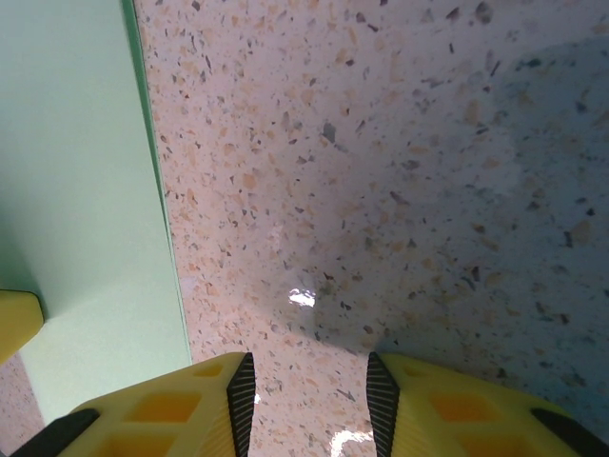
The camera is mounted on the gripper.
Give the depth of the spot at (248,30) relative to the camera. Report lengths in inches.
approx. 3.4 inches
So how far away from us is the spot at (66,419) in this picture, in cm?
approx. 6.0 centimeters
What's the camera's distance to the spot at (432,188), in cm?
approx. 7.4 centimeters
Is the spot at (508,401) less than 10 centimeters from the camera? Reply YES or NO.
YES
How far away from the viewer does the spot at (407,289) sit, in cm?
approx. 8.2 centimeters
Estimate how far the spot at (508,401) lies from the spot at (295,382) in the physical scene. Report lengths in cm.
approx. 6.1 centimeters
